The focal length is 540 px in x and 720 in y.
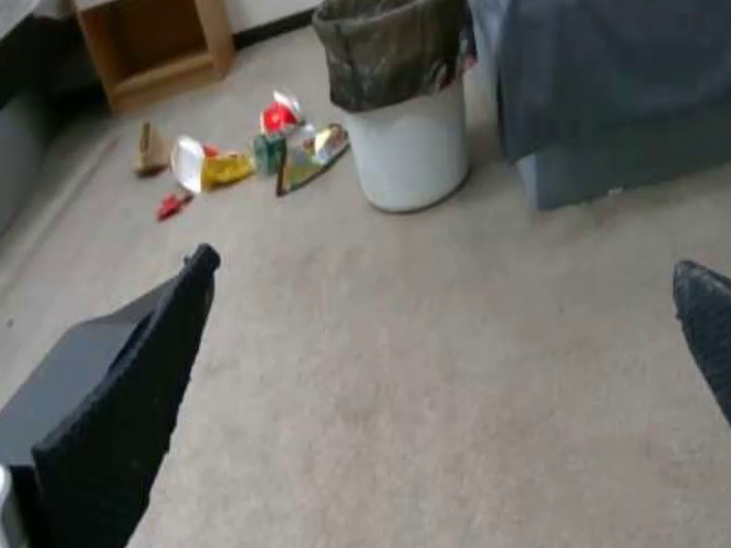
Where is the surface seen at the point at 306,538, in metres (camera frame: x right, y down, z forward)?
(-0.057, 0.198, 0.537)

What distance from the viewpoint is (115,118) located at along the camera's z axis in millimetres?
1890

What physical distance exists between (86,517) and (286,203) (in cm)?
102.6

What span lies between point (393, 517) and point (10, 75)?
1.527 metres

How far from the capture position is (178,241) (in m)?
1.101

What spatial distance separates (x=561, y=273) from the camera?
713 mm

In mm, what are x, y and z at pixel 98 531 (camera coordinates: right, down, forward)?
(-39, 29, 81)

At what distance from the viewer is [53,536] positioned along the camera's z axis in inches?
2.85

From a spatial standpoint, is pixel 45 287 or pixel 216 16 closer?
pixel 45 287

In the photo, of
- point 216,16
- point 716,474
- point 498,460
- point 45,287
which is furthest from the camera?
point 216,16

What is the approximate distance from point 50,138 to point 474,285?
1.668 m

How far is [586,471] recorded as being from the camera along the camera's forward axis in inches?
19.40

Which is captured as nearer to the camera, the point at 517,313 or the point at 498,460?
the point at 498,460

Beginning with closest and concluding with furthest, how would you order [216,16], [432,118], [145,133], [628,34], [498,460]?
[498,460] → [628,34] → [432,118] → [145,133] → [216,16]

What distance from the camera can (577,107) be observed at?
701 millimetres

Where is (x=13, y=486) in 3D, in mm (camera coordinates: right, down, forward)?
(-44, 20, 70)

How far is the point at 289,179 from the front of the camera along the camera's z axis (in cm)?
111.2

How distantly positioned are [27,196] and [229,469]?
122.6cm

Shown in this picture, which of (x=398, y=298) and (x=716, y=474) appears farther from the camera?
(x=398, y=298)

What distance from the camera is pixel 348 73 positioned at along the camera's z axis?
850 mm

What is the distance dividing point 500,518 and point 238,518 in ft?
0.911

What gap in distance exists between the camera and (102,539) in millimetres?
82

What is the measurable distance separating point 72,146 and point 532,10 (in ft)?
5.241
